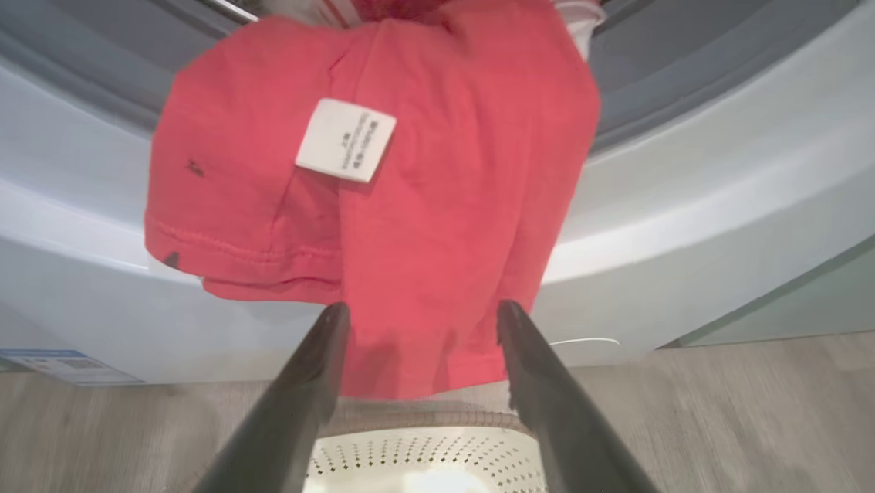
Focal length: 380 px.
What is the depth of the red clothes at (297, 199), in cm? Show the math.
Actual size ~ 17.2 cm
Edges: (147, 199), (571, 199)
Size in pixels = 571 - 147 = 424 px
Depth = focal length * actual size / size in pixels = 380 * 17.2 / 424 = 15.4 cm
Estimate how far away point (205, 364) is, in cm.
33.7
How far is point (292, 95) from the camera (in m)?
0.135
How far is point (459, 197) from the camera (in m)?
0.153
